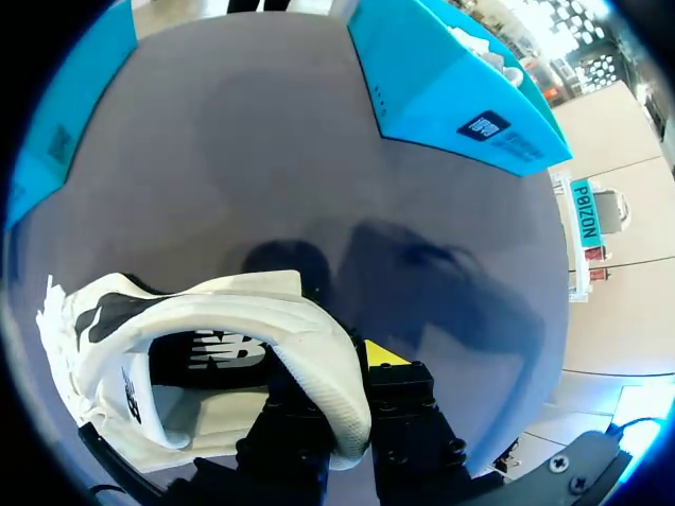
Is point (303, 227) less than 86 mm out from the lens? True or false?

False.

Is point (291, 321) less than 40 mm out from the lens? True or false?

False.

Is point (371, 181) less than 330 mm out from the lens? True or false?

True.

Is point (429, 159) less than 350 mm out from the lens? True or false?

True.

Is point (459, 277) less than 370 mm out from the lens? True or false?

True.

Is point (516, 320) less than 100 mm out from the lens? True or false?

False.

